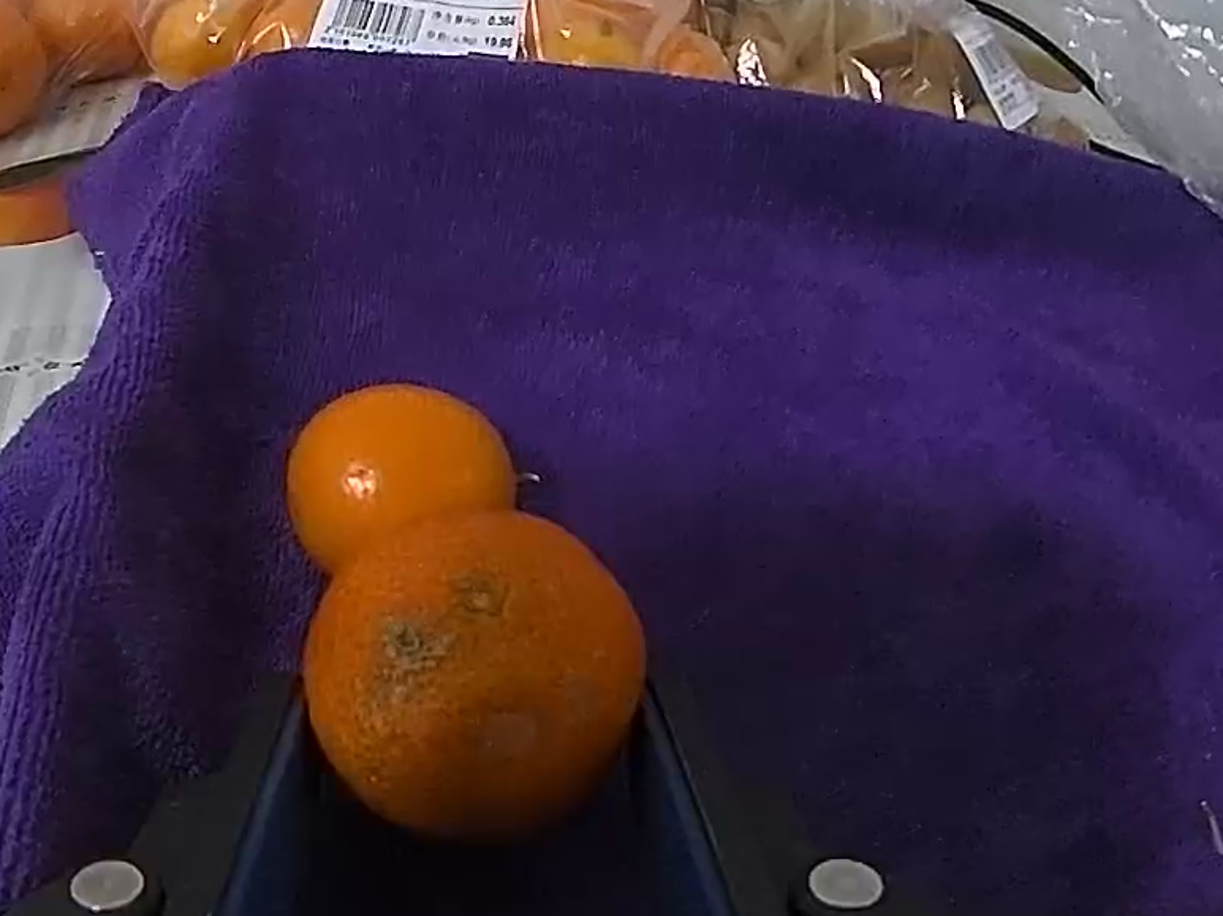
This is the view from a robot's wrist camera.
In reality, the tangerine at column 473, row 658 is 1.5 inches wide.
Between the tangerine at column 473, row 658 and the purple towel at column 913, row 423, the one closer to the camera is the tangerine.
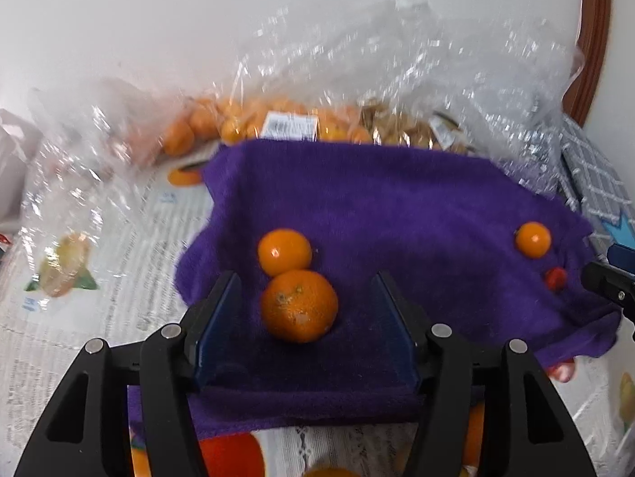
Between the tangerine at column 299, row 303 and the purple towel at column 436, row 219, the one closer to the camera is the tangerine.
